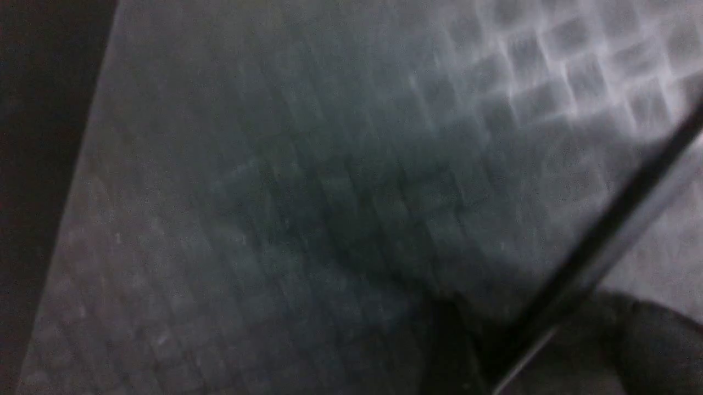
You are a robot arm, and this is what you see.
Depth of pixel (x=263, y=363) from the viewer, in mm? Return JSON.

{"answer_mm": 141}

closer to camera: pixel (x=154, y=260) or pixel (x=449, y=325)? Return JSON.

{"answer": "pixel (x=449, y=325)"}

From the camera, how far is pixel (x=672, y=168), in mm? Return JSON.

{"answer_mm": 117}

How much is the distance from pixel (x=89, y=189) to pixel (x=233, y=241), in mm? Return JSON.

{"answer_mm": 44}

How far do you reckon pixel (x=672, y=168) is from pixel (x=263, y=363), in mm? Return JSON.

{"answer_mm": 116}

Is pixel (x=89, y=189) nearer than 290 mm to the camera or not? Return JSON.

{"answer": true}

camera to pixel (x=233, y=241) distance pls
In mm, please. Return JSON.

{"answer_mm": 137}

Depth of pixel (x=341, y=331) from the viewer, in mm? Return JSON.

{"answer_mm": 136}

